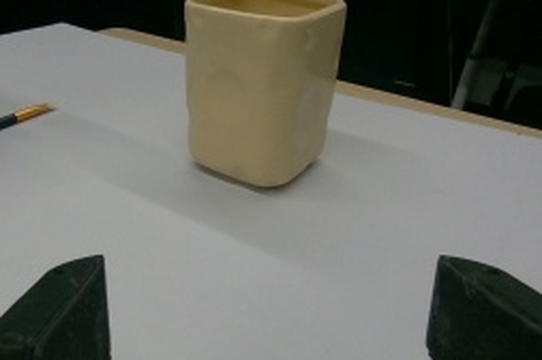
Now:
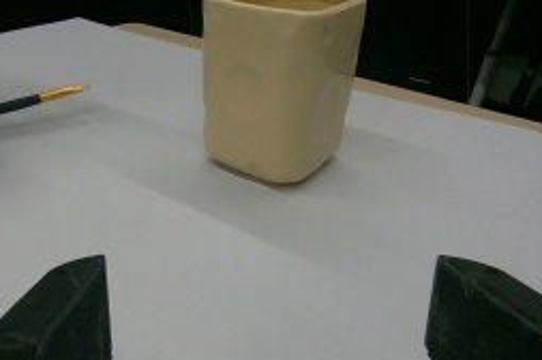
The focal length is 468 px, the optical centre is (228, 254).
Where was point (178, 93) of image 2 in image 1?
[163, 98]
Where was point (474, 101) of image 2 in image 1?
[456, 104]
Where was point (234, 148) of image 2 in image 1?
[218, 153]
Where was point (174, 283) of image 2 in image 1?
[160, 288]
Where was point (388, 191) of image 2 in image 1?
[371, 193]
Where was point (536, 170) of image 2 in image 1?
[515, 171]
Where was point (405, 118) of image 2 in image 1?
[388, 121]
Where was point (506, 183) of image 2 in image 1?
[486, 184]
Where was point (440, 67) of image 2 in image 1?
[422, 70]
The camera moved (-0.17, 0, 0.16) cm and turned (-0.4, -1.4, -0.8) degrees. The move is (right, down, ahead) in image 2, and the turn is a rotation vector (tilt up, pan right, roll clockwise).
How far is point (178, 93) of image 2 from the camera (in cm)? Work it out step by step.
Same point in image 1: (163, 98)
Lens distortion: small
Corrected for the turn = (163, 98) rotated by (0.4, 1.4, 0.8) degrees = (177, 94)
Shift in x = 177 − 178 = -1 px, too small to triangulate
Depth ≈ 45.1 cm
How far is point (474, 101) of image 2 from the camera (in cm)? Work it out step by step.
Same point in image 1: (456, 104)
Lens distortion: small
Corrected for the turn = (456, 104) rotated by (0.4, 1.4, 0.8) degrees = (473, 102)
Shift in x = 473 − 474 = -1 px, too small to triangulate
Depth ≈ 153.5 cm
